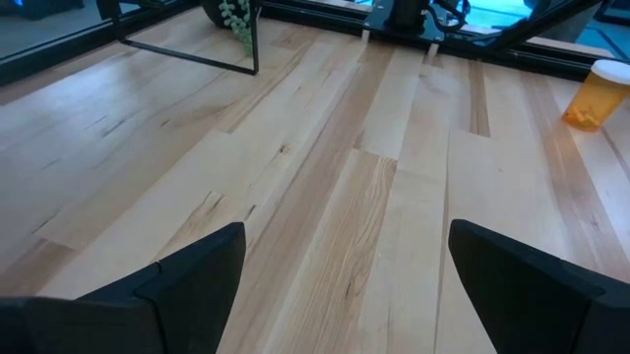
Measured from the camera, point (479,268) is 9 cm away.
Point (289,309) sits 19 cm from the camera.
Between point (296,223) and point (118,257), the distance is 12 cm.
